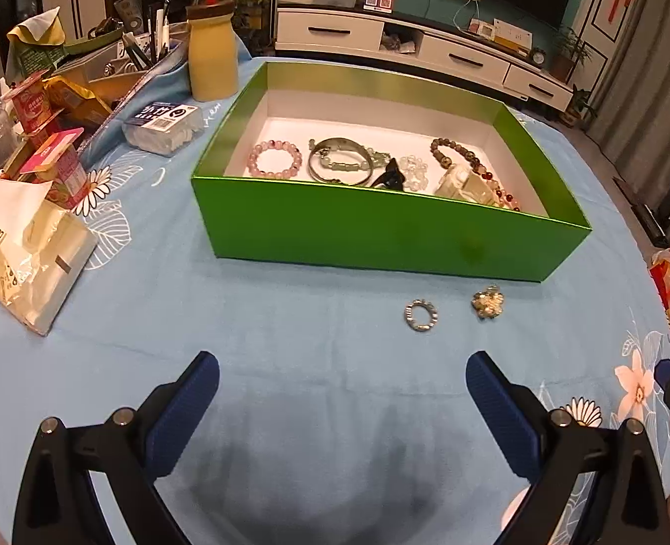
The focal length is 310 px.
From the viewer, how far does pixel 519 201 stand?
0.261 meters

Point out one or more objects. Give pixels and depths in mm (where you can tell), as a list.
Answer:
- glossy green box (391, 230): 178 mm
- beaded silver ring (421, 315)
- soft blue cloth (252, 329): 180 mm

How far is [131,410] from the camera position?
2.66 inches

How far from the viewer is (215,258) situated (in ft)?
0.671

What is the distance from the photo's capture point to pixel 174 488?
119 mm

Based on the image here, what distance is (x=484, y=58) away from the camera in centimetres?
134.9

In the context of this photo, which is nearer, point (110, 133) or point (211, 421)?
point (211, 421)

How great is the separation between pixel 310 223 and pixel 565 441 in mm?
159

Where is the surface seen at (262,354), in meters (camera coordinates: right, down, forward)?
(-0.043, 0.048, 0.173)

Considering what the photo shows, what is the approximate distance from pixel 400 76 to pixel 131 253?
0.998ft

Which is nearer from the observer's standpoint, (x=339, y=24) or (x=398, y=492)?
(x=398, y=492)

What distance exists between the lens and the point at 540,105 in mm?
1608

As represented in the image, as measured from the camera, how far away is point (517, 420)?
0.069m

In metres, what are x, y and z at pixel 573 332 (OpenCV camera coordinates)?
(0.206, 0.053, 0.202)

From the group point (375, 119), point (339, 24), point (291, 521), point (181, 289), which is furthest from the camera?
point (339, 24)

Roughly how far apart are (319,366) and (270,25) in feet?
6.470

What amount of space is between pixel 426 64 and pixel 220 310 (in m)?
1.897

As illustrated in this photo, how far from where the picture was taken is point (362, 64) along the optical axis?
1.527 meters
